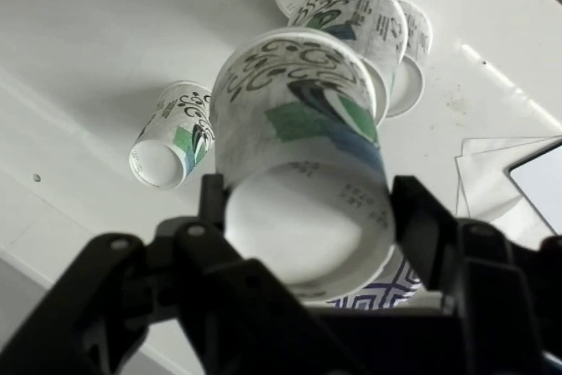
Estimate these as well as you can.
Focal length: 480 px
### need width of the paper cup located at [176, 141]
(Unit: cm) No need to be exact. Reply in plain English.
Maybe 7 centimetres.

